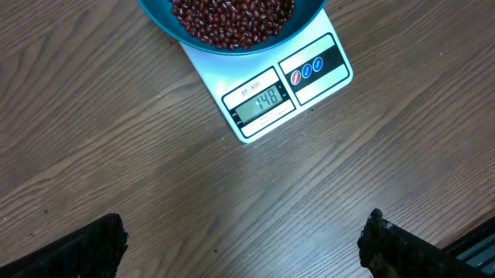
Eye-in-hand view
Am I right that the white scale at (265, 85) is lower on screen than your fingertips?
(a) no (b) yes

(a) no

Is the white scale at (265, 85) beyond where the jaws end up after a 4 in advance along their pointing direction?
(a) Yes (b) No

(a) Yes

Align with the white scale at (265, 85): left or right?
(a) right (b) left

(a) right

